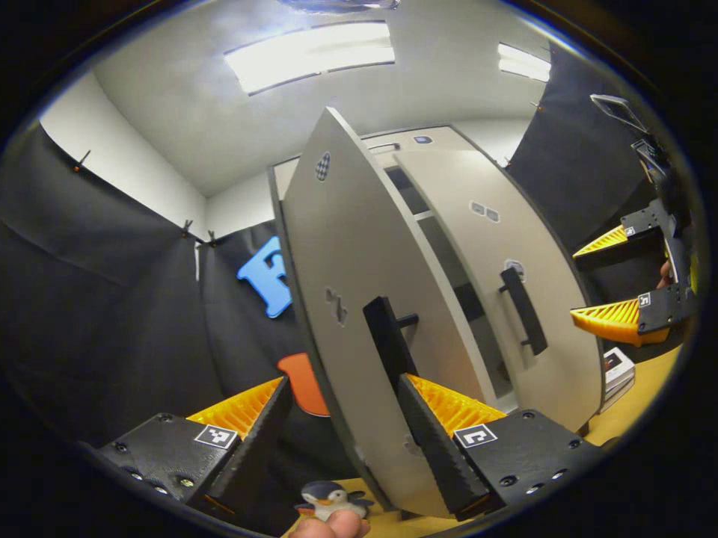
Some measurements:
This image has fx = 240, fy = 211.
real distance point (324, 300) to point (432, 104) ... 209.8 centimetres
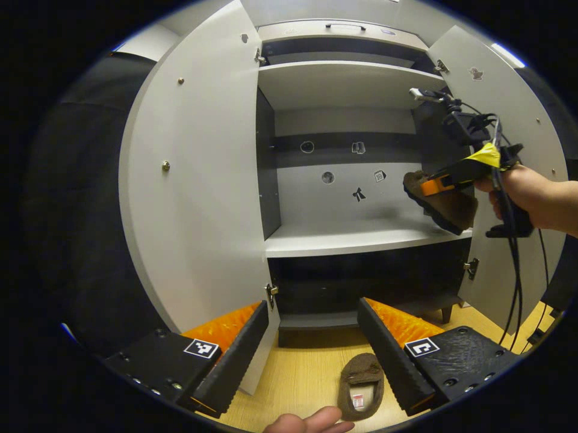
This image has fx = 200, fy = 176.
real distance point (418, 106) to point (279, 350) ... 89.2 centimetres
